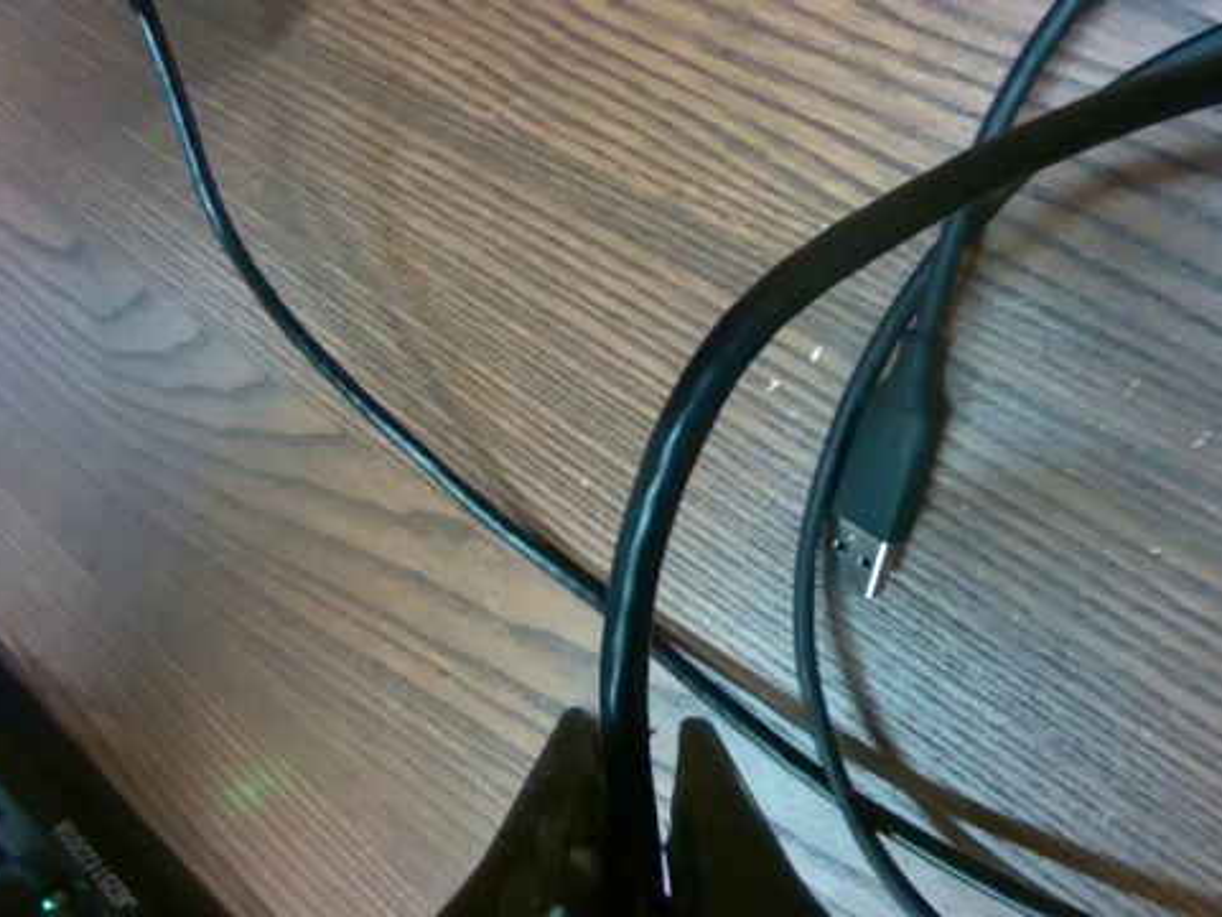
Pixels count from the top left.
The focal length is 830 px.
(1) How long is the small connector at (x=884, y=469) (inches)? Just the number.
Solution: 2
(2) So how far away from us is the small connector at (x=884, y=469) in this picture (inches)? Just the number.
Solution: 6
